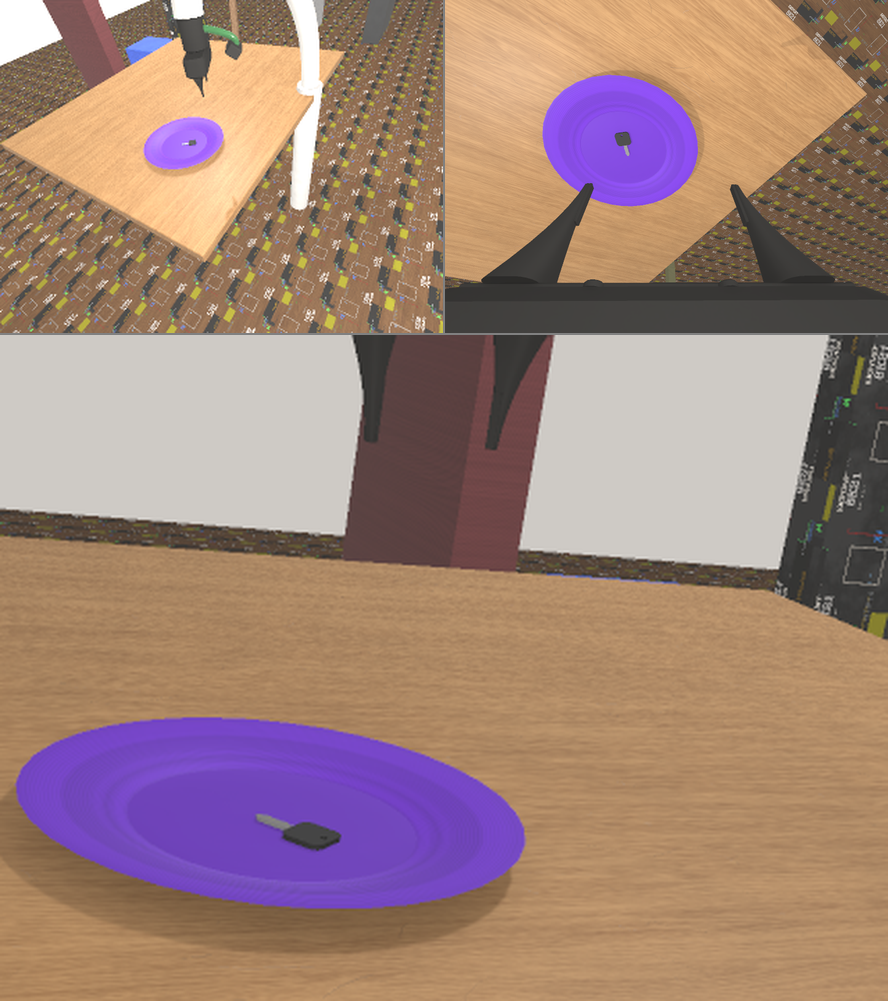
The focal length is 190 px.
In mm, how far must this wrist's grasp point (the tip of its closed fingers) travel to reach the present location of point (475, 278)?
852

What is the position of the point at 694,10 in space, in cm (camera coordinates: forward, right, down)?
(22.7, 3.3, -18.4)

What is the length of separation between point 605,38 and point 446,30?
7.41 inches

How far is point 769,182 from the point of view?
4.372 ft

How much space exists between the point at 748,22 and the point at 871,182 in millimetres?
1795

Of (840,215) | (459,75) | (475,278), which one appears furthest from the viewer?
(840,215)

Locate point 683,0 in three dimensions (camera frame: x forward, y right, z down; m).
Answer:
(0.221, 0.020, -0.191)

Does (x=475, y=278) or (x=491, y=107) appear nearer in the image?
(x=491, y=107)

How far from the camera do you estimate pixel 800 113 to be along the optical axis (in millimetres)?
309

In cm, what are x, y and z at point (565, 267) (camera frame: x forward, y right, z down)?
(58.5, -30.7, 30.9)

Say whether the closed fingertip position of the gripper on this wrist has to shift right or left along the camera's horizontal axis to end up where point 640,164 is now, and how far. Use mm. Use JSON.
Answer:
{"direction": "left", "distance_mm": 45}

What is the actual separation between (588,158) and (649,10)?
23.8 centimetres

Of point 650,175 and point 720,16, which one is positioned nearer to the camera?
point 720,16

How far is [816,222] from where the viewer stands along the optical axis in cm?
163.1

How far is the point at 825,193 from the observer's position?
1.419 m

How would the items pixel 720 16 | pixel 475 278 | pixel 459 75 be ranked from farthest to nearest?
pixel 475 278 → pixel 459 75 → pixel 720 16

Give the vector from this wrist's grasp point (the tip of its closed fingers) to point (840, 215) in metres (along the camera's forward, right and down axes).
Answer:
(1.479, 1.441, 0.388)

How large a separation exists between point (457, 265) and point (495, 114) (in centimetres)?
56.8

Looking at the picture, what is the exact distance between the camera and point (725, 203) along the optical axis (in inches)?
17.02

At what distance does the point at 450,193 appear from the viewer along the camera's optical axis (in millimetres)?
387

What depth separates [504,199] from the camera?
404 millimetres

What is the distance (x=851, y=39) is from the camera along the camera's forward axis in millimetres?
836

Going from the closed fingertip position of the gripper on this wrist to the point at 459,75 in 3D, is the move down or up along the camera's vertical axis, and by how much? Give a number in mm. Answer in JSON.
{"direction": "up", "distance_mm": 133}

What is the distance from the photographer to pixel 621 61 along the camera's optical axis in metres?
0.257

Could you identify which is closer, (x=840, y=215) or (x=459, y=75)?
(x=459, y=75)

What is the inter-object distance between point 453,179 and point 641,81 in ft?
1.359

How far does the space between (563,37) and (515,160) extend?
0.234 m
